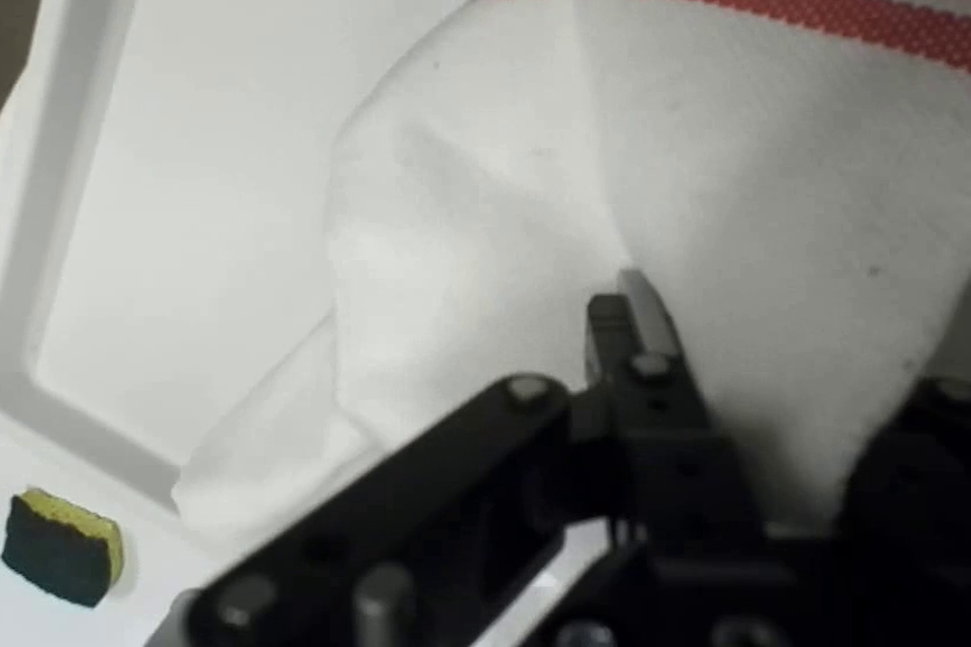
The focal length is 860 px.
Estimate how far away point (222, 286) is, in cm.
40.3
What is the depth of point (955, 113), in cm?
13.3
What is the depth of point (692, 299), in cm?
13.7
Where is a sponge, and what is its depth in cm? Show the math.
Pixel: (63, 547)
Edges: (6, 524), (121, 575)
Size in pixels = sqrt((121 - 6)^2 + (575 - 524)^2) = 126 px
Physical size: about 7.3 cm
Depth = focal length * physical size / size in pixels = 860 * 7.3 / 126 = 49.8 cm
